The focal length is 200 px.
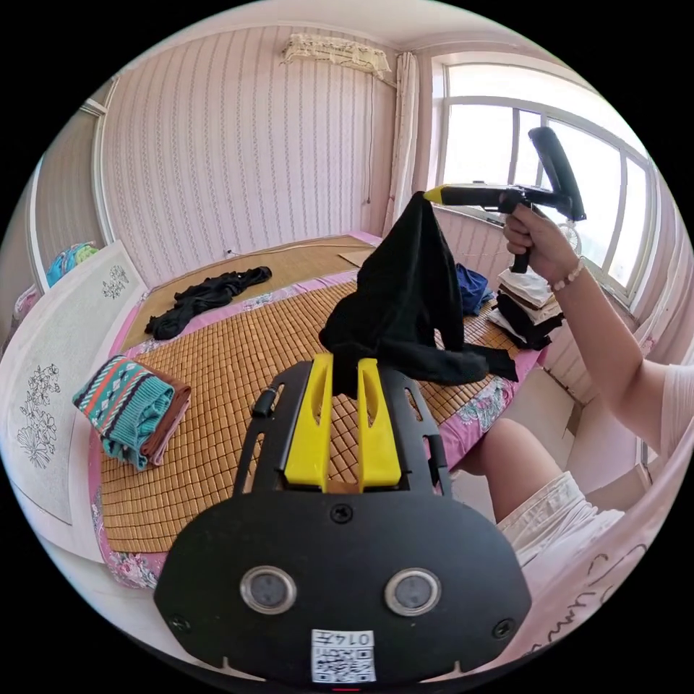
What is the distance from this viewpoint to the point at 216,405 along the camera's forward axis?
1.962 feet

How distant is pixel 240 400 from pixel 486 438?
843 millimetres

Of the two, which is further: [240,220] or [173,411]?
[240,220]

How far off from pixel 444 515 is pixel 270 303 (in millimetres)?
1149

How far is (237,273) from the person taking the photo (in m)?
1.275

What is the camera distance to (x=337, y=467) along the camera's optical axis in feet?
1.596

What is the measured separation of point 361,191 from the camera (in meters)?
1.889

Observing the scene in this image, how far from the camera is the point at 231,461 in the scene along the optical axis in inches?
18.46

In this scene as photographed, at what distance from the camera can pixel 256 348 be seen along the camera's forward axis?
0.797 meters

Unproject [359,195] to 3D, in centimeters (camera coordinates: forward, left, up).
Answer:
(191.8, -12.6, 181.2)

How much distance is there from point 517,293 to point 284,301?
1.185m

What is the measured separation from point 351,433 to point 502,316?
0.985m

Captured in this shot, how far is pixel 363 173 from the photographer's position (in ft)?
5.685

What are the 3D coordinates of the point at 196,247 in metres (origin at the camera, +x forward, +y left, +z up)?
(1.453, 1.443, 1.008)

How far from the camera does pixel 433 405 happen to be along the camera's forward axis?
0.609m

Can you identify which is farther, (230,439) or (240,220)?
(240,220)

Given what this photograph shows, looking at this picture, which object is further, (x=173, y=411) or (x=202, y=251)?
(x=202, y=251)

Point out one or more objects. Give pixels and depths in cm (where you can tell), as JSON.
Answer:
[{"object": "black long pants", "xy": [405, 303]}, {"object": "bamboo mat", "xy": [238, 375], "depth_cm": 69.3}]
